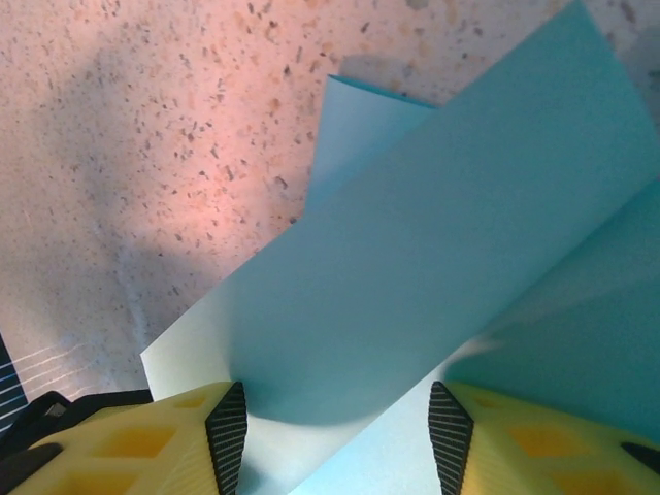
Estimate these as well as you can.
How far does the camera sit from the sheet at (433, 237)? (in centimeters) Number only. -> 6.9
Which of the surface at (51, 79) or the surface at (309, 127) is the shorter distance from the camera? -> surface at (309, 127)
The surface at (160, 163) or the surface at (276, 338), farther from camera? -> surface at (160, 163)
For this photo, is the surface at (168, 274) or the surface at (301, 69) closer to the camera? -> surface at (301, 69)
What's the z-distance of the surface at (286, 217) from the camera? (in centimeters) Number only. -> 11.0
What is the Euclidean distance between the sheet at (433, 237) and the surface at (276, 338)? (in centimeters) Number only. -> 4.0
